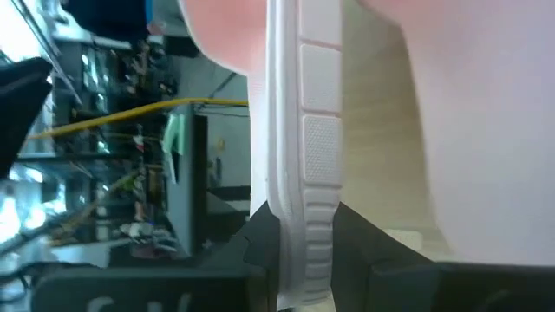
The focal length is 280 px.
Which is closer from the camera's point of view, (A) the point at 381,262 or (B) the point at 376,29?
(A) the point at 381,262

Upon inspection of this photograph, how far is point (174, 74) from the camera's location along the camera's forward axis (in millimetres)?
4662

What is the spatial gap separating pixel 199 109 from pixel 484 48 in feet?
2.599

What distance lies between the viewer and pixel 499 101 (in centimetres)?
12.9

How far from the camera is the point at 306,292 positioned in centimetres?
9.1

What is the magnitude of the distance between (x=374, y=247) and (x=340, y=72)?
58 millimetres

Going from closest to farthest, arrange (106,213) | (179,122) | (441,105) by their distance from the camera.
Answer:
(441,105) < (179,122) < (106,213)

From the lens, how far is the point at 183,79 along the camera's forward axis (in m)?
4.650

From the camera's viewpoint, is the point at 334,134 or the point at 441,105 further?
the point at 441,105

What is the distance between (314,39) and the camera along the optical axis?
94mm

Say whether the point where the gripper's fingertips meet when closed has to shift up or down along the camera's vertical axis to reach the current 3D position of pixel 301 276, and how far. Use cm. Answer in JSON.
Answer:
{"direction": "down", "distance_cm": 1.9}

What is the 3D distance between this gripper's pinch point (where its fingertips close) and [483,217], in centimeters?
9.6

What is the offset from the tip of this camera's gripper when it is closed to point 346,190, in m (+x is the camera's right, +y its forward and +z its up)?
(0.044, 0.109, -0.006)

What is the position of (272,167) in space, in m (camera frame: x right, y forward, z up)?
(-0.001, 0.091, -0.003)

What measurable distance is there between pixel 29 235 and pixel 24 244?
0.489 ft

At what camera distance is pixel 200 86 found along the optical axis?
4028mm

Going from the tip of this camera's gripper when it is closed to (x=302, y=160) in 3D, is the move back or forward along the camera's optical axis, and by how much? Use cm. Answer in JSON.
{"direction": "back", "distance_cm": 1.9}

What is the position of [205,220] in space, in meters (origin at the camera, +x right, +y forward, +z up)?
(-0.217, 0.862, -0.191)

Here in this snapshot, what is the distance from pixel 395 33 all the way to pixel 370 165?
8.7cm

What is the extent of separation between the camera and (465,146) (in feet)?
0.467

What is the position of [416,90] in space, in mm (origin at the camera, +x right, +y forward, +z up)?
(83, 165, 40)

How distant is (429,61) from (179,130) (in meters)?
0.791

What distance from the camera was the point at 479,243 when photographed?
5.50 inches

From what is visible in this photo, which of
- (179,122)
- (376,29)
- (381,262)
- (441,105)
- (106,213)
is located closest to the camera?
(381,262)

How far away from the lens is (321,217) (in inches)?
3.48

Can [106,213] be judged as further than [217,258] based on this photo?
Yes

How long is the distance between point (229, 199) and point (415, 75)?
1308 mm
